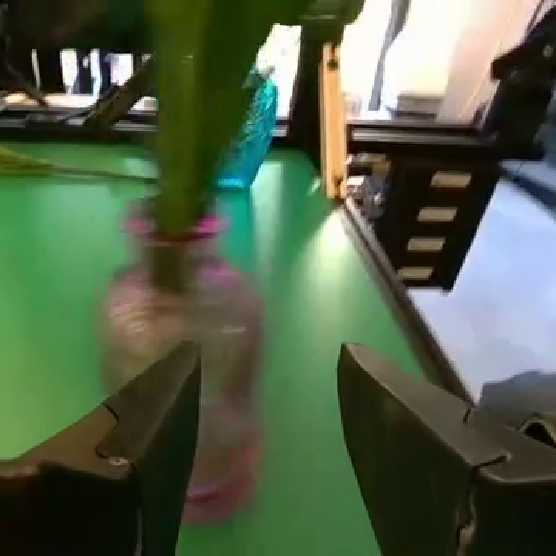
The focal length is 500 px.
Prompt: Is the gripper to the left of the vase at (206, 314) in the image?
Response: No.

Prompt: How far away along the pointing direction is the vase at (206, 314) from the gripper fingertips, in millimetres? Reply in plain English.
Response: In the gripper's forward direction, the gap from the tips to the vase at (206, 314) measures 35 millimetres.

